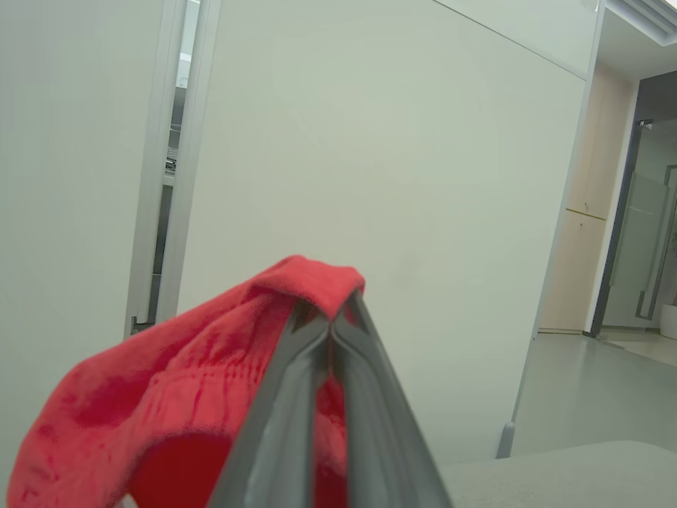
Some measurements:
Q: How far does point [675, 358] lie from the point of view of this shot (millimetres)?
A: 3343 mm.
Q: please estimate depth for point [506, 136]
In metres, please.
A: 0.923 m.
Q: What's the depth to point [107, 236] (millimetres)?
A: 592 mm.
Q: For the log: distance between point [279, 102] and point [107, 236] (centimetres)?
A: 39.9 cm.
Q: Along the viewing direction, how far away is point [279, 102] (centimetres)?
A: 68.0 cm.
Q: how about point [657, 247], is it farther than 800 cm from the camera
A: No.
